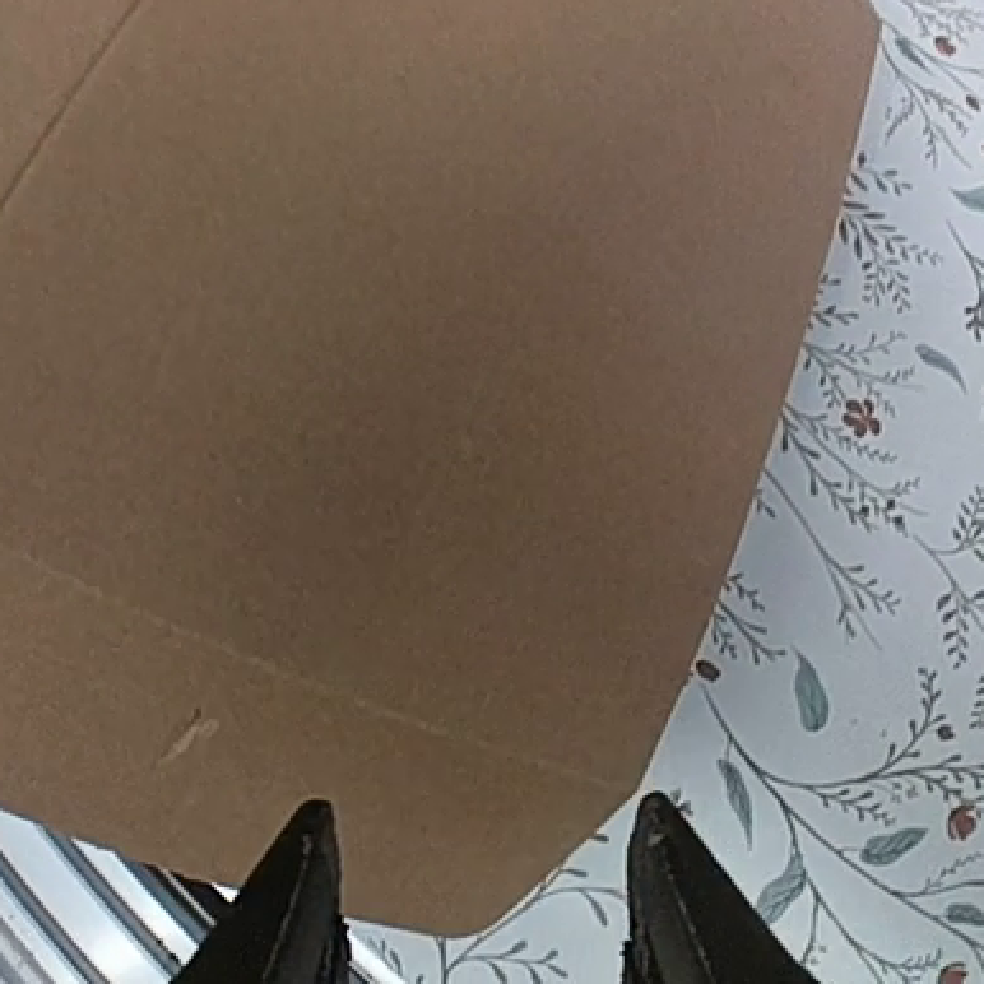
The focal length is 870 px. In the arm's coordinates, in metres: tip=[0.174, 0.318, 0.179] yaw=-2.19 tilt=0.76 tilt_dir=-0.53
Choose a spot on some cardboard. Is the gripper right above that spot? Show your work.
Cardboard: pixel (276, 207)
Spot straight below the gripper: (518, 760)
Error right in the image ≈ -0.037 m
Error up in the image ≈ 0.100 m
Image right, in the arm's axes = (cos(yaw), sin(yaw)) = (cos(-2.19), sin(-2.19)) = (-0.580, -0.814)
Image up, in the arm's axes = (-sin(yaw), cos(yaw)) = (0.814, -0.580)
Move = error right · image right + error up · image up = -0.037 · (-0.580, -0.814) + 0.100 · (0.814, -0.580) = (0.103, -0.028) m
Target = tip + move = (0.174, 0.318) + (0.103, -0.028) = (0.277, 0.290) m
Distance to move = √(0.103² + (-0.028)²) = 0.107 m
Lined up (within 0.02 m)? 0.107 ≥ 0.02, so no
